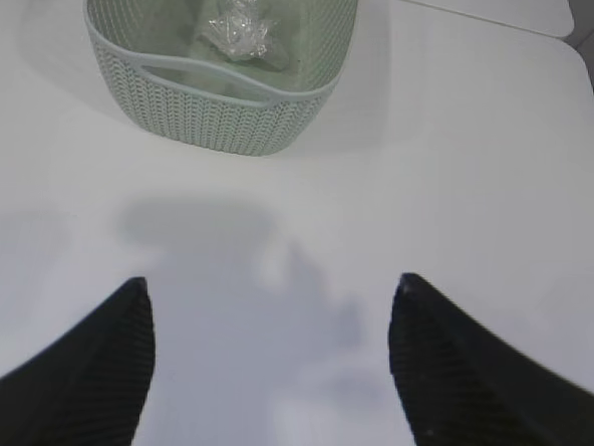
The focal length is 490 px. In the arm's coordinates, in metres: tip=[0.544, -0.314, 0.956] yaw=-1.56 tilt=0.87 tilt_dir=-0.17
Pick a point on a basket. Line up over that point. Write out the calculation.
Basket: at (213, 115)
Going straight down, the gripper lands at: (198, 357)
Gap right in the image ≈ -0.003 m
Gap up in the image ≈ 0.131 m
Image right, in the arm's axes = (cos(yaw), sin(yaw)) = (cos(-1.56), sin(-1.56)) = (0.011, -1.000)
Image up, in the arm's axes = (-sin(yaw), cos(yaw)) = (1.000, 0.011)
Move = gap right * image right + gap up * image up = -0.003 * (0.011, -1.000) + 0.131 * (1.000, 0.011) = (0.131, 0.004) m
Goal = tip + move = (0.544, -0.314) + (0.131, 0.004) = (0.675, -0.310) m
Length of the move = sqrt(0.131^2 + 0.004^2) = 0.131 m
Lined up before the move (within 0.02 m)? 0.131 >= 0.02, so no
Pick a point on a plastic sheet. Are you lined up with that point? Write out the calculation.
Plastic sheet: at (242, 19)
Going straight down, the gripper lands at: (198, 357)
Gap right in the image ≈ 0.017 m
Gap up in the image ≈ 0.227 m
Image right, in the arm's axes = (cos(yaw), sin(yaw)) = (cos(-1.56), sin(-1.56)) = (0.011, -1.000)
Image up, in the arm's axes = (-sin(yaw), cos(yaw)) = (1.000, 0.011)
Move = gap right * image right + gap up * image up = 0.017 * (0.011, -1.000) + 0.227 * (1.000, 0.011) = (0.227, -0.015) m
Goal = tip + move = (0.544, -0.314) + (0.227, -0.015) = (0.771, -0.329) m
Length of the move = sqrt(0.227^2 + (-0.015)^2) = 0.227 m
Lined up (within 0.02 m)? 0.227 >= 0.02, so no
